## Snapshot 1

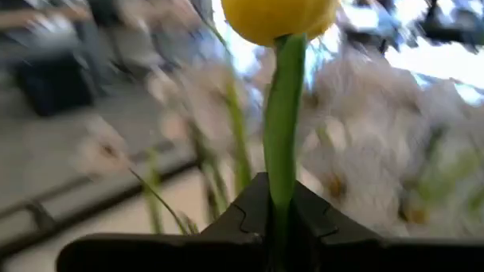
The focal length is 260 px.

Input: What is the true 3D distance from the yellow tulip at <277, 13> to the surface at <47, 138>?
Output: around 8.1 ft
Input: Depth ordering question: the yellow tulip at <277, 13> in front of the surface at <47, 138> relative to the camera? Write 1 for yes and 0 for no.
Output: 1
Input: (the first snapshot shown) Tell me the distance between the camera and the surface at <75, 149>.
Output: around 6.2 ft
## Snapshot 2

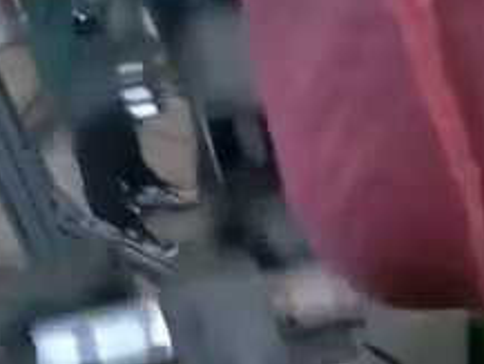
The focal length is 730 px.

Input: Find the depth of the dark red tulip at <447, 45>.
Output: around 0.2 ft
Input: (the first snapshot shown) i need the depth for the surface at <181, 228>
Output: around 1.2 ft
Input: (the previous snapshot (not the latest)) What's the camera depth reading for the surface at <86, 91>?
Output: around 7.9 ft
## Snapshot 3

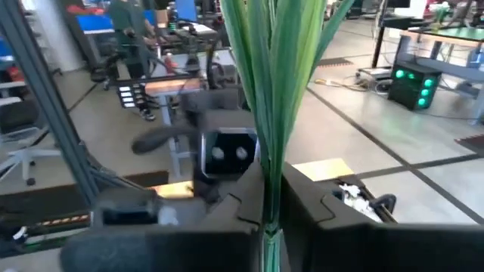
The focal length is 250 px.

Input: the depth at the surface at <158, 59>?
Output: around 7.0 ft
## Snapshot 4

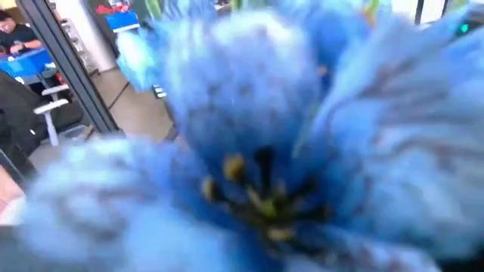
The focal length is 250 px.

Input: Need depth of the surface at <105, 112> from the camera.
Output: around 1.7 ft
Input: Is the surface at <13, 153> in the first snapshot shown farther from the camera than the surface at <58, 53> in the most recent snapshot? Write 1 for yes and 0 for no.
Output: 1
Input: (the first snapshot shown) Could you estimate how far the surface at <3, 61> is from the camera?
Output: around 6.8 ft
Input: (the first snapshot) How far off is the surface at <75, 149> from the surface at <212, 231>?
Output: around 7.3 ft
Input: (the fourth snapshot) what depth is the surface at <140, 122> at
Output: around 9.9 ft
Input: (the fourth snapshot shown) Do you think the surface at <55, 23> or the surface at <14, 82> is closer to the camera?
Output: the surface at <55, 23>
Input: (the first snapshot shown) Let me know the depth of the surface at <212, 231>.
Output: around 0.2 ft
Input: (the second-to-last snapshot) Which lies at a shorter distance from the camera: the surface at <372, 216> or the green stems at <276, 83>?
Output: the green stems at <276, 83>
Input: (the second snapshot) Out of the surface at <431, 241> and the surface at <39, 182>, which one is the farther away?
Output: the surface at <39, 182>
